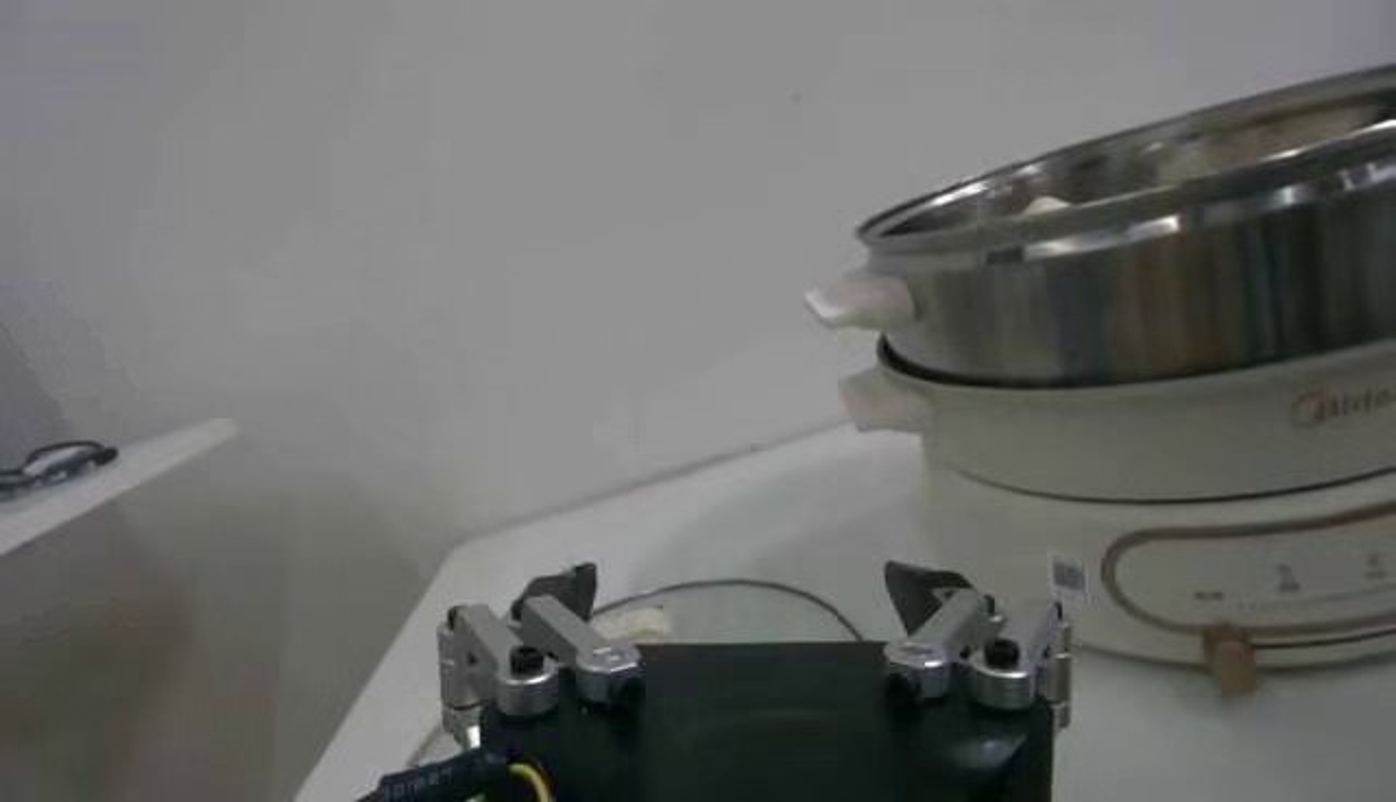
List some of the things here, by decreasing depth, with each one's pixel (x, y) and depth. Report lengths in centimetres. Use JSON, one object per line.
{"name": "black cable", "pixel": [20, 480], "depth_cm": 53.2}
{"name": "white electric cooker", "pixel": [1146, 378], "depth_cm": 27.5}
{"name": "stainless steel steamer pot", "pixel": [1261, 229], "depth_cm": 24.2}

